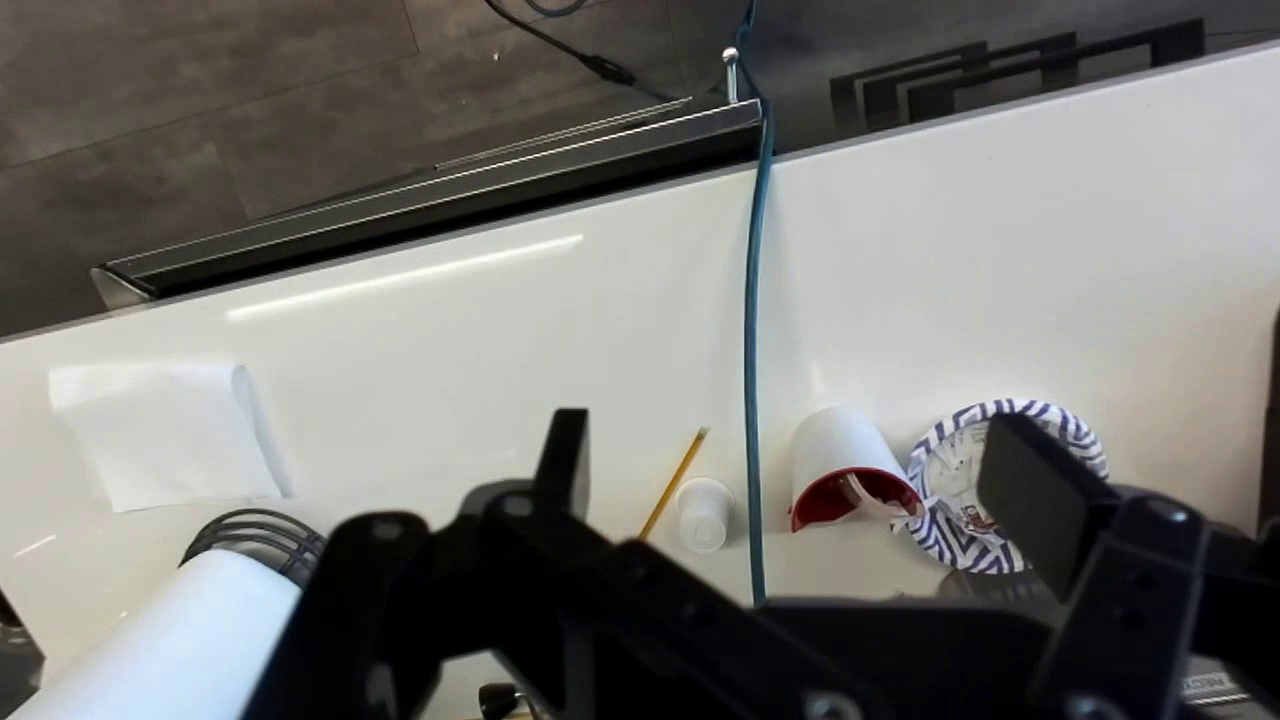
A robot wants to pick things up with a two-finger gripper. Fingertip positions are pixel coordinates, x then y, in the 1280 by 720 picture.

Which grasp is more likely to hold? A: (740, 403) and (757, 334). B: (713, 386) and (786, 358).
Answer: B

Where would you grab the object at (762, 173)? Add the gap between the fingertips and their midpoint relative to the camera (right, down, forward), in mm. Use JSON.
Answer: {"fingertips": [[728, 366], [769, 366]], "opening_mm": 29, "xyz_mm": [75, 3, 525]}

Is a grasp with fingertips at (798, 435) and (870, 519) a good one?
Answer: Yes

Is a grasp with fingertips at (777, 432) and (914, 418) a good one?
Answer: No

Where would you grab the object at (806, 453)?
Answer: [[790, 433], [870, 519]]

